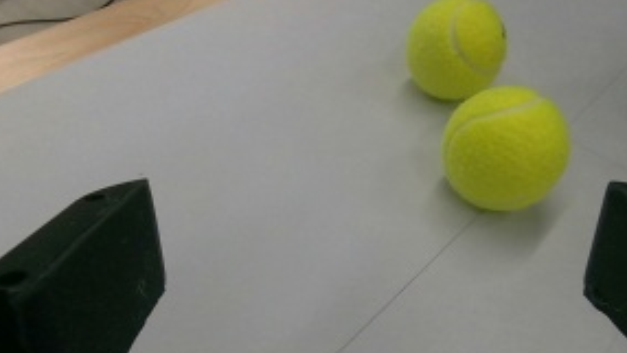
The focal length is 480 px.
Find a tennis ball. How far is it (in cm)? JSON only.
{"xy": [507, 139], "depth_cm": 23.0}
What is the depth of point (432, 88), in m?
0.321
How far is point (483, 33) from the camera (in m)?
0.293
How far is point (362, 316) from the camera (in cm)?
23.0
